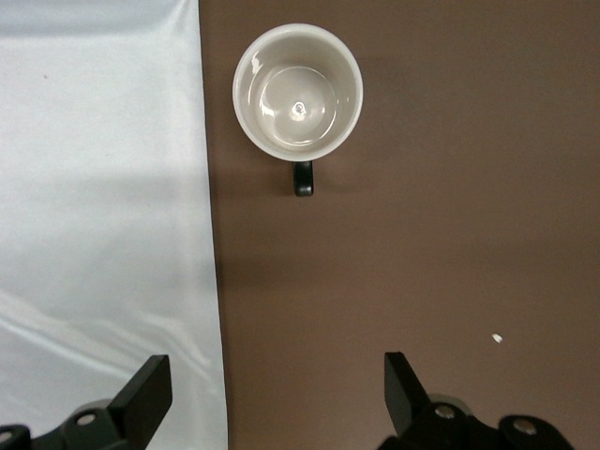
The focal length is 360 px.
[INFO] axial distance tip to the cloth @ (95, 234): 18.7 centimetres
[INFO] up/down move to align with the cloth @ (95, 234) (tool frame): up by 3.1 centimetres
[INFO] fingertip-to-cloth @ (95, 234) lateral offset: left by 18.5 centimetres
